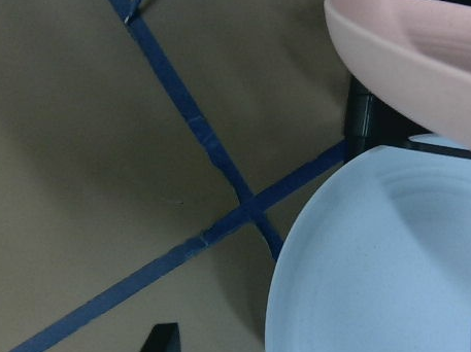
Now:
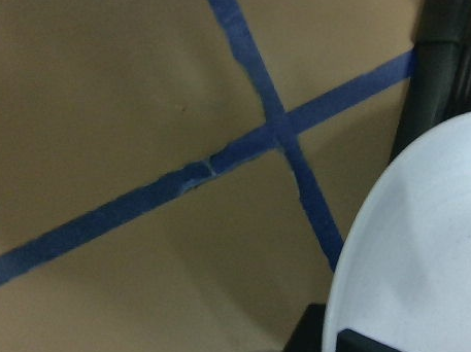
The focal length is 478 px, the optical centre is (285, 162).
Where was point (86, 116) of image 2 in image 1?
[116, 216]
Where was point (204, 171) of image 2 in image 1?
[200, 243]
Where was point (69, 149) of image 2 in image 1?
[107, 238]
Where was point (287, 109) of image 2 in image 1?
[254, 193]
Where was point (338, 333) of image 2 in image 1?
on the gripper
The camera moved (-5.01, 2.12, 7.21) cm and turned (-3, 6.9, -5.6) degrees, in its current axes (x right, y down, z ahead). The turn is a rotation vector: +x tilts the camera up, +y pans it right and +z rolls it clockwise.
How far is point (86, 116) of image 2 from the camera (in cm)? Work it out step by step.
Same point in image 1: (116, 216)
Lens distortion: small
Corrected for the turn = (116, 216) rotated by (3, -6.9, 5.6) degrees = (45, 173)
Shift in y = 173 - 116 = 57 px
Pixels from centre = 173 - 162 = 11 px
Depth = (focal length × move down - pixels from centre × move ahead) / shift = (478 × 2.12 - 11 × 7.21) / 57 = (1013.36 - 79.31) / 57 = 934.05 / 57 = 16.4 cm
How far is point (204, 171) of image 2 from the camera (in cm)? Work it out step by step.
Same point in image 1: (200, 243)
Lens distortion: small
Corrected for the turn = (200, 243) rotated by (3, -6.9, 5.6) degrees = (133, 208)
Shift in x = 133 - 204 = -71 px
Pixels from centre = 133 - 285 = -152 px
Depth = (focal length × move right - pixels from centre × move ahead) / shift = (478 × (-5.01) - (-152) × 7.21) / (-71) = (-2394.78 - (-1095.92)) / (-71) = -1298.86 / (-71) = 18.3 cm
